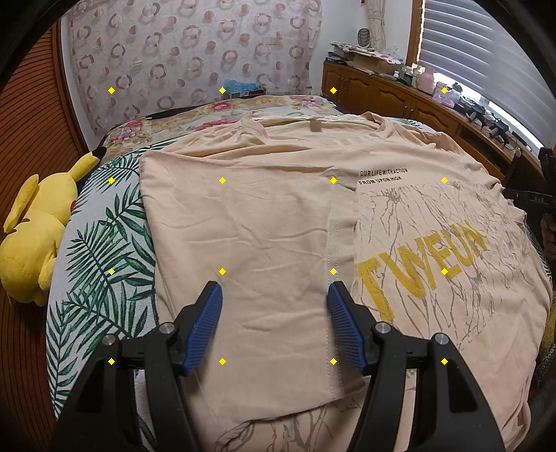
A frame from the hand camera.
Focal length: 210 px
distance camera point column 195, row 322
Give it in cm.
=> Approx. 7.9 cm
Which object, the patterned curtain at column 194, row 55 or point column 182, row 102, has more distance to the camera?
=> Point column 182, row 102
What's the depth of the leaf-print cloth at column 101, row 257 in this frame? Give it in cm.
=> Approx. 13.4 cm
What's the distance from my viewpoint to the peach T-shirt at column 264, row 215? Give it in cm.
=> Approx. 16.1 cm
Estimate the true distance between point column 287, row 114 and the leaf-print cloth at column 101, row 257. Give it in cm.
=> Approx. 110.4 cm
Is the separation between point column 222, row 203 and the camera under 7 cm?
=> No
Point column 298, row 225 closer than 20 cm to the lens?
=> Yes
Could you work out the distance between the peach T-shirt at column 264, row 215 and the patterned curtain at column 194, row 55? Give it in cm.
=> Approx. 191.2 cm
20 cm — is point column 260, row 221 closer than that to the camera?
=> Yes
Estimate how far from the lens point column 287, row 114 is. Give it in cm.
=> Approx. 101.1 cm
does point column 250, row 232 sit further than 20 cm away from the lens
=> No
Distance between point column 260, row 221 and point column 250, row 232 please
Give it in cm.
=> Approx. 1.2 cm
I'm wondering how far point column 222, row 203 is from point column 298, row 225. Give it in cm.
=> Approx. 6.3 cm
